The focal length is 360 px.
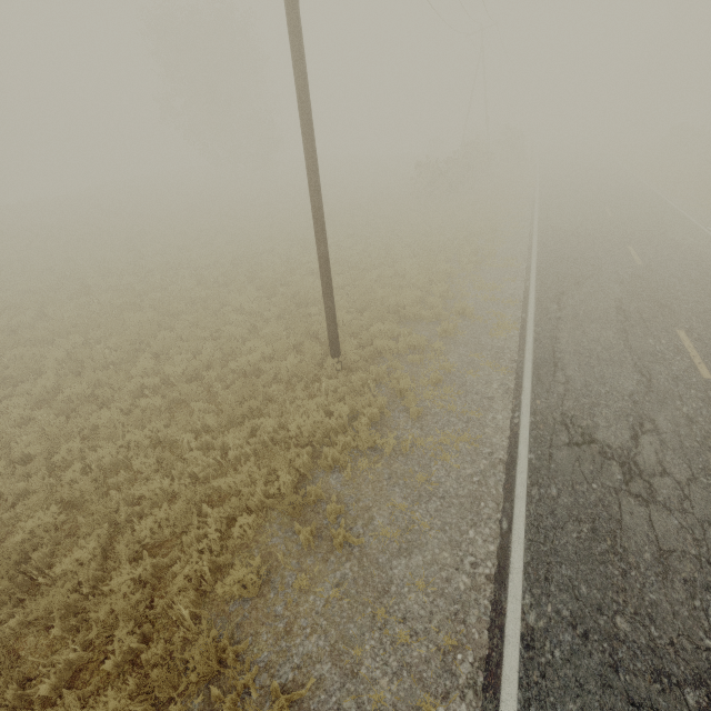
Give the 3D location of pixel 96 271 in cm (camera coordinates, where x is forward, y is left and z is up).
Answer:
(1614, 1178, 381)

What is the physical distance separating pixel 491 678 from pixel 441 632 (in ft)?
2.21

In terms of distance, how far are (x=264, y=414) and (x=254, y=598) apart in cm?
391

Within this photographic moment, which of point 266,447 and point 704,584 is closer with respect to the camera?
point 704,584

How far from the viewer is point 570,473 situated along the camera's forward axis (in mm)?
6199

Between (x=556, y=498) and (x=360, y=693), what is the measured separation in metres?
3.99

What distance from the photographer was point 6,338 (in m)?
10.9

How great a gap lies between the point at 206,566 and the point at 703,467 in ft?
27.4

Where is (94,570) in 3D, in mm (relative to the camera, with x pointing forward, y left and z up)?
(5504, 4033, -3328)

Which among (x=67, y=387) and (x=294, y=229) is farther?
(x=294, y=229)

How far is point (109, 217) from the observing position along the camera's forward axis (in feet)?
84.0

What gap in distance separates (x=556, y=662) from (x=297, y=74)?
30.8ft

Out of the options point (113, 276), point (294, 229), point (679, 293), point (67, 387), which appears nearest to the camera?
point (67, 387)

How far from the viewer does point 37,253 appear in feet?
64.8

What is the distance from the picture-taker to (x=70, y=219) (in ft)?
85.6

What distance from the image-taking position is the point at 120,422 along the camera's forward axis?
8242 mm

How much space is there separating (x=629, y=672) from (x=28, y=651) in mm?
7584

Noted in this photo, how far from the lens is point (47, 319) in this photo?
13234 millimetres

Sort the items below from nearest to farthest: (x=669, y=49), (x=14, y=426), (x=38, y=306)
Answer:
1. (x=14, y=426)
2. (x=38, y=306)
3. (x=669, y=49)

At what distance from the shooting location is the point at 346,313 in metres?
11.3

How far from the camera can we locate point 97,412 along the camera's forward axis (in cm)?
883

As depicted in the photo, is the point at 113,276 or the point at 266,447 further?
the point at 113,276
